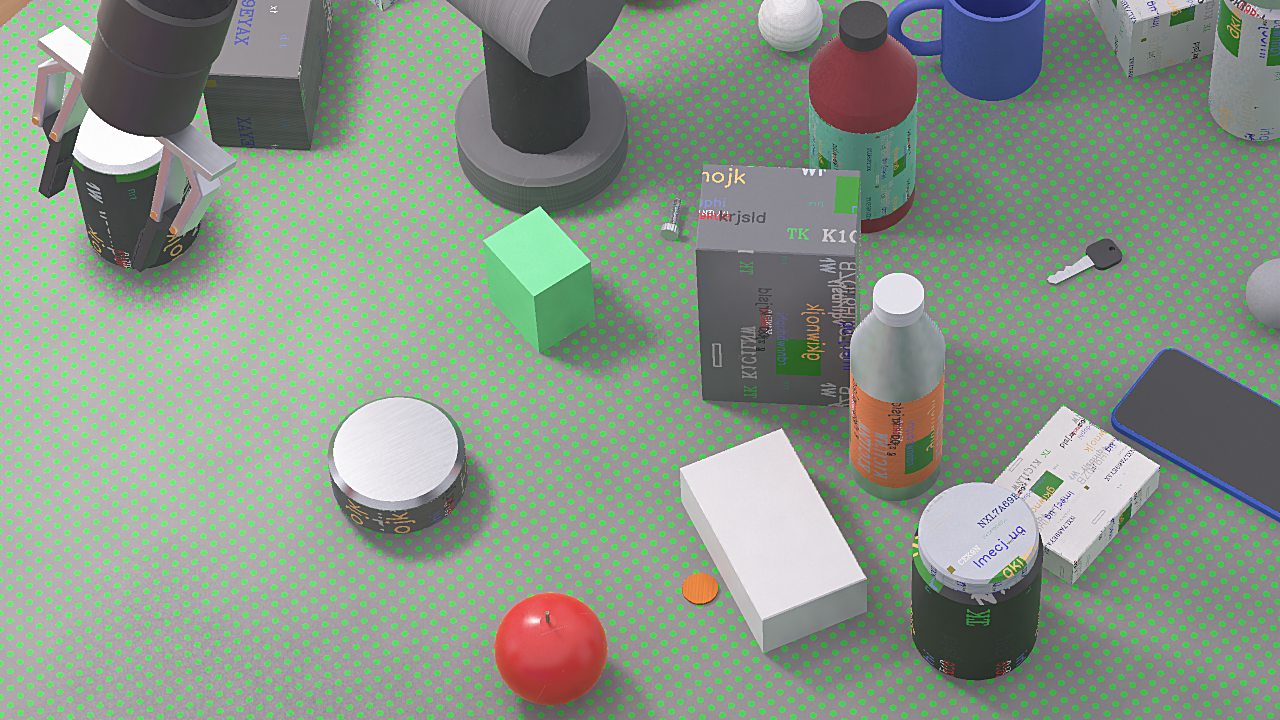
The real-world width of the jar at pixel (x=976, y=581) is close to 7 centimetres.
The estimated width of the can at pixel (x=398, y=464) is 8 centimetres.
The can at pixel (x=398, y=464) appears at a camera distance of 271 centimetres.
